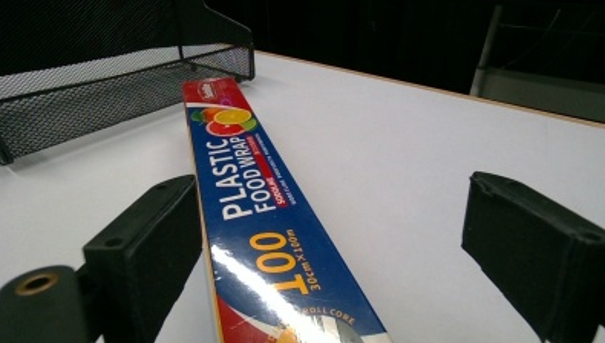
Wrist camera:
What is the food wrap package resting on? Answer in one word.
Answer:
Table
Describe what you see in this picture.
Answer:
A long, mostly blue box of plastic food wrap lies on a white table beside a black mesh container, with black gripper fingers at either side of the view.
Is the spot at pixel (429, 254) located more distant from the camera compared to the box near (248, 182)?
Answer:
Yes
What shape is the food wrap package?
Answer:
It is a long, narrow rectangular box.
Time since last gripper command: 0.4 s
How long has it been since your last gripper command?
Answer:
It has been 0.4 seconds since my last gripper command.
